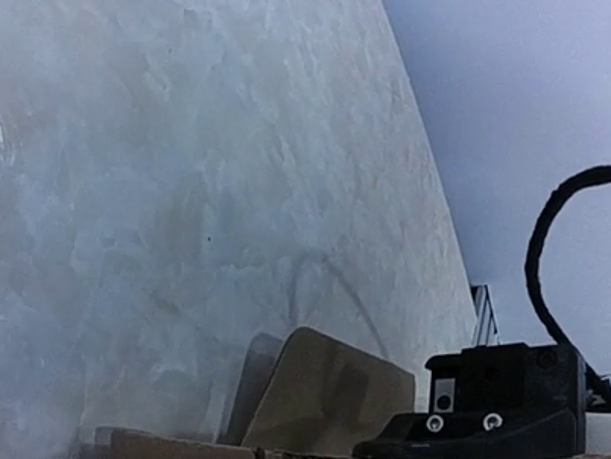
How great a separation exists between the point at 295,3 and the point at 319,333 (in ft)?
0.682

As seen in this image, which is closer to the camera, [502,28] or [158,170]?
[158,170]

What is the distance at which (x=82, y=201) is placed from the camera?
0.159 metres

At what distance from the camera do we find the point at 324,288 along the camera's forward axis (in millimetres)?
292

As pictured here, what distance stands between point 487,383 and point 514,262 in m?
0.516

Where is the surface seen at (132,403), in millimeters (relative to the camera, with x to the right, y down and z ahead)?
(-55, 56, 161)

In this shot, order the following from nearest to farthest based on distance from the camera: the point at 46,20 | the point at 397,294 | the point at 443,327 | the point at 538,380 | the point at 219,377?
the point at 46,20 < the point at 538,380 < the point at 219,377 < the point at 397,294 < the point at 443,327

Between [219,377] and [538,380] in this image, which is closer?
[538,380]

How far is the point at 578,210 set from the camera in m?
0.605

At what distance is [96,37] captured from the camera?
0.173 meters

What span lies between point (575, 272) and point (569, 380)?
0.539 meters

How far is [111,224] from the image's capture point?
0.168 metres

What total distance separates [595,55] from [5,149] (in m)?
0.589

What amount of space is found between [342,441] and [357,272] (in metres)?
0.113

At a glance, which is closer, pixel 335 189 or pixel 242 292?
pixel 242 292

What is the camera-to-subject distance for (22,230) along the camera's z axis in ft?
0.450

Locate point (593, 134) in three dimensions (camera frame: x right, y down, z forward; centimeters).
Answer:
(33.6, -11.0, 55.8)

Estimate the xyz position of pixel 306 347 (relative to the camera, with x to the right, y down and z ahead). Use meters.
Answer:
(0.000, 0.056, 0.251)

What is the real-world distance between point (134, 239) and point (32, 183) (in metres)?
0.043

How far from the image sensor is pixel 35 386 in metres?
0.131

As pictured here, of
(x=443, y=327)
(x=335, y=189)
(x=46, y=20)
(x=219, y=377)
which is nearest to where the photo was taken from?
(x=46, y=20)

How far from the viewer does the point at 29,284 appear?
0.448 ft

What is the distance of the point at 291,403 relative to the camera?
23.1cm
